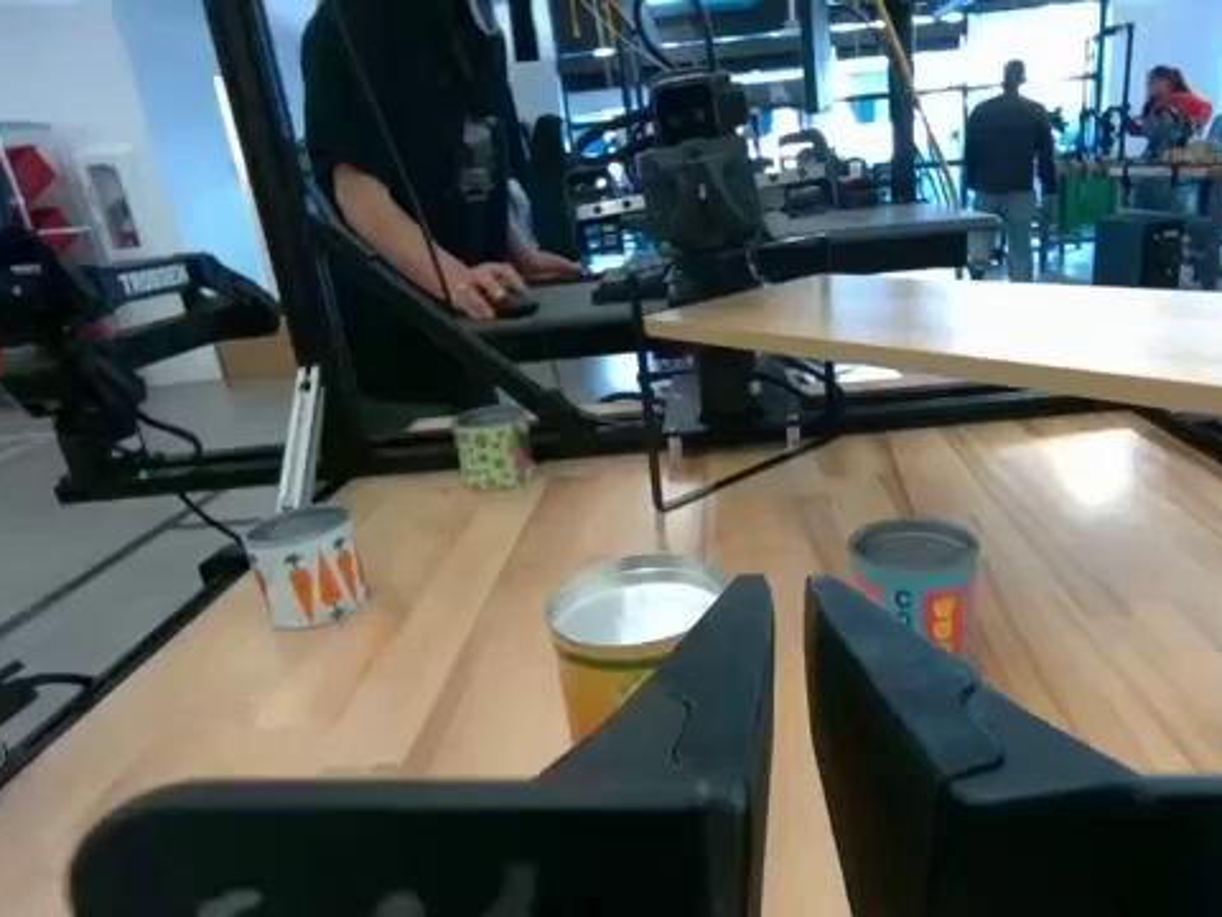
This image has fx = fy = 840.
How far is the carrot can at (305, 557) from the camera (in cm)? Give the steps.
Physical span ≈ 7.4 cm
Endpoints: (293, 510), (321, 621)
Span in the image = √((321 − 293)² + (621 − 510)²) = 114 px
Depth = focal length × physical span / span in the image = 840 × 7.4 / 114 = 54.5 cm
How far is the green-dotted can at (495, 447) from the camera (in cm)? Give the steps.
Physical span ≈ 5.7 cm
Endpoints: (459, 452), (527, 444)
Span in the image = √((527 − 459)² + (452 − 444)²) = 68 px
Depth = focal length × physical span / span in the image = 840 × 5.7 / 68 = 70.4 cm
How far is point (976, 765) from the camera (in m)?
0.061
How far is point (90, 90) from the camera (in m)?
3.855
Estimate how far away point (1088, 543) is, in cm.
51.3
